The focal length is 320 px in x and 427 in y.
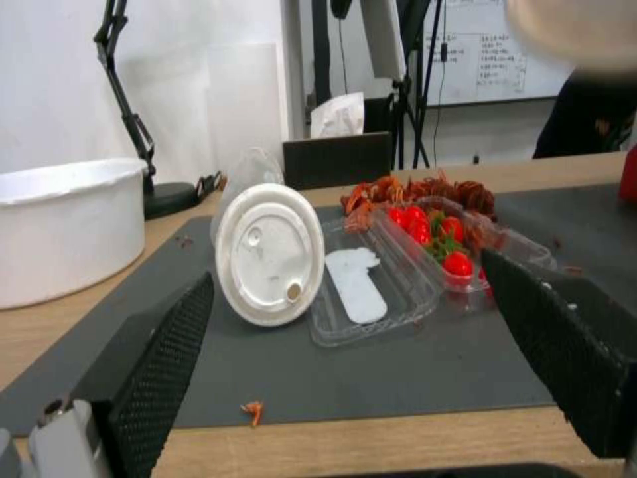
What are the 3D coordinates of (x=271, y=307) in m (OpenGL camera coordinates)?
(-0.039, -0.042, -0.273)

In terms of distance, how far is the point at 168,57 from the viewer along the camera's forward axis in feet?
2.273

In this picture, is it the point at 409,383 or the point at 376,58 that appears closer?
the point at 409,383

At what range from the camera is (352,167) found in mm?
683

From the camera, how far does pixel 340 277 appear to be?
335mm

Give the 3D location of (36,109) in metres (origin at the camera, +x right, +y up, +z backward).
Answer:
(-0.630, 0.221, -0.714)

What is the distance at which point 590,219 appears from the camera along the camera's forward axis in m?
0.423

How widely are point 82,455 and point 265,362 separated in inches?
7.45

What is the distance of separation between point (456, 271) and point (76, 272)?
43.9 centimetres

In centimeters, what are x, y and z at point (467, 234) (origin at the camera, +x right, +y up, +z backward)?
(16.9, 0.6, -36.1)

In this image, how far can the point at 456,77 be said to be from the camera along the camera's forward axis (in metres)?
2.372

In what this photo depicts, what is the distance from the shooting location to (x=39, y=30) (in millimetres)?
672

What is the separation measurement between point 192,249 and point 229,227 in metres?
0.245

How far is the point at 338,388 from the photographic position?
0.220 meters

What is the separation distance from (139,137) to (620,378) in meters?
0.706

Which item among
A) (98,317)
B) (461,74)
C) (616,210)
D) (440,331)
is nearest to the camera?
(440,331)

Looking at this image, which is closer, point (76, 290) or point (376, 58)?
point (76, 290)

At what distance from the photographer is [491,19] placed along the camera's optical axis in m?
2.261

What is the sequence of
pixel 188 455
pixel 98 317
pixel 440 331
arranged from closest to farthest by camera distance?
pixel 188 455 → pixel 440 331 → pixel 98 317

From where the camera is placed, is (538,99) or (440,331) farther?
(538,99)

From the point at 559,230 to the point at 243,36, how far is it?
627 mm

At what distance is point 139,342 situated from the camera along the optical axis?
81mm

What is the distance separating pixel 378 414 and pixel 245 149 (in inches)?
24.44
